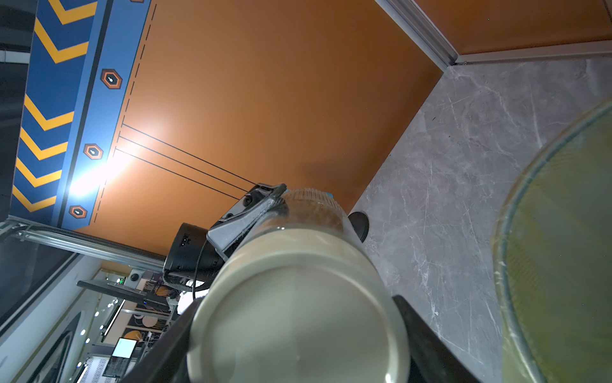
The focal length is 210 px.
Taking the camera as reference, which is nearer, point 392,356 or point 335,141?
point 392,356

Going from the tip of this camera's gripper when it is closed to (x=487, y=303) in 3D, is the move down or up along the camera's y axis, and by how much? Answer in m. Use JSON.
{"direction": "down", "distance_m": 0.139}

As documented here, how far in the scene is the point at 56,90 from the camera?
516 mm

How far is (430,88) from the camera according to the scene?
71.9 centimetres

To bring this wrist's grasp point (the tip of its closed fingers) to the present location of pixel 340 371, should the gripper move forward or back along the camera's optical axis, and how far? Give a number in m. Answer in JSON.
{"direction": "back", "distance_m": 0.022}

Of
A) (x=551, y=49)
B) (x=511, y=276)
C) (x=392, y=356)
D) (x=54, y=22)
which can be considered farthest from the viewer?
(x=54, y=22)

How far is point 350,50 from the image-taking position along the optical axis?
0.62m

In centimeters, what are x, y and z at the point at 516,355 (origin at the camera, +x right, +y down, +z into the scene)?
(14.4, 10.4, 14.2)

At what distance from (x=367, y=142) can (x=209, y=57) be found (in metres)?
0.53

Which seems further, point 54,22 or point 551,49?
point 54,22

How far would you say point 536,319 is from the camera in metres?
0.15

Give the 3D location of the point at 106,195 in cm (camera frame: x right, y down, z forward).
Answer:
(-57.6, 2.4, 63.9)

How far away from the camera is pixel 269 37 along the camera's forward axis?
566mm

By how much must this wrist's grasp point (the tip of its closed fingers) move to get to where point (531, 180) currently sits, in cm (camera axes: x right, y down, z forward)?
(18.0, -5.6, 7.1)

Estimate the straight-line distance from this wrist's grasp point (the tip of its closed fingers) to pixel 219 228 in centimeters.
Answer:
9.9

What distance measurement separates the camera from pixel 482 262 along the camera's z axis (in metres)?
0.40

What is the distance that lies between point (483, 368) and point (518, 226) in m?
0.34

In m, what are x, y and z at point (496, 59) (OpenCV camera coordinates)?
(0.489, -0.295, 0.530)

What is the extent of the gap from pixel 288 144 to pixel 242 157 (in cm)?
15.1

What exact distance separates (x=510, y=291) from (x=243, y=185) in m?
0.66

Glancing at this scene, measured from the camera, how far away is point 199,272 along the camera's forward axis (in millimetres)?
237

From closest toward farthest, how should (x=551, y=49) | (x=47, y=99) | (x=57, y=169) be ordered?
(x=551, y=49), (x=47, y=99), (x=57, y=169)

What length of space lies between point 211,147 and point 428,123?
65.1 centimetres

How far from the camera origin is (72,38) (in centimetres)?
48.6

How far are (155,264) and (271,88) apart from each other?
66.9cm

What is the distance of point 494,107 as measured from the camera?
1.595ft

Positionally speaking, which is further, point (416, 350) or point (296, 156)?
point (296, 156)
